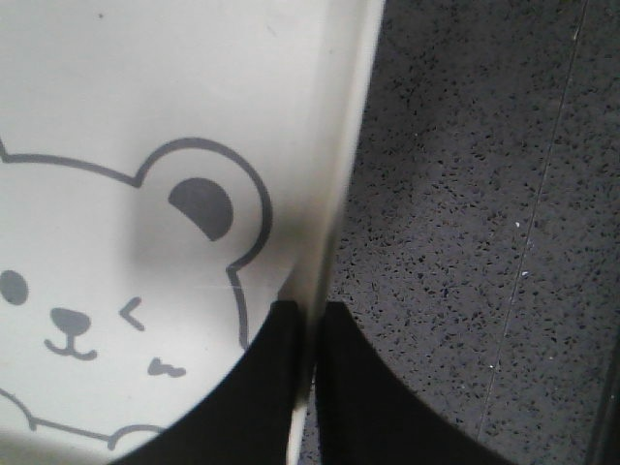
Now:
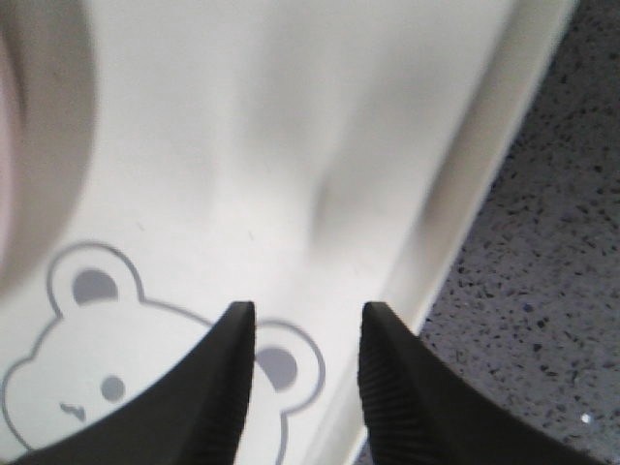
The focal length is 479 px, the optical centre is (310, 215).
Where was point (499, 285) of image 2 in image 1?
[393, 237]
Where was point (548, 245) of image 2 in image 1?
[419, 210]
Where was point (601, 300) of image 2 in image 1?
[454, 242]
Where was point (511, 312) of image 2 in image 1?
[402, 254]
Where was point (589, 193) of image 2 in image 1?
[438, 177]
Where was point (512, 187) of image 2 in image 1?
[395, 176]
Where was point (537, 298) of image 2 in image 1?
[416, 244]
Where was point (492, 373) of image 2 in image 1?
[395, 296]
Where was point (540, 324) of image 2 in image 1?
[420, 260]
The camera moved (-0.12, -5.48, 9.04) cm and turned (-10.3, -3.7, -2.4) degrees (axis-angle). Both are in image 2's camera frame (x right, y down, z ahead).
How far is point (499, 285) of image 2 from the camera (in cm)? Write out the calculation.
In image 1: (393, 237)
Lens distortion: small
Corrected for the turn = (393, 237) rotated by (10.3, 3.7, 2.4) degrees = (427, 154)
Parallax in y = 154 - 285 = -131 px
Pixels from centre = 154 - 215 = -61 px
Depth = (focal length × move down - pixels from centre × move ahead) / parallax = (479 × (-5.48) - (-61) × 9.04) / (-131) = (-2624.92 - (-551.44)) / (-131) = -2073.48 / (-131) = 15.8 cm
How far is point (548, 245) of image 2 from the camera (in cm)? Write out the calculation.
In image 1: (419, 210)
Lens distortion: small
Corrected for the turn = (419, 210) rotated by (10.3, 3.7, 2.4) degrees = (456, 127)
Parallax in y = 127 - 245 = -118 px
Pixels from centre = 127 - 215 = -88 px
Depth = (focal length × move down - pixels from centre × move ahead) / parallax = (479 × (-5.48) - (-88) × 9.04) / (-118) = (-2624.92 - (-795.52)) / (-118) = -1829.4 / (-118) = 15.5 cm
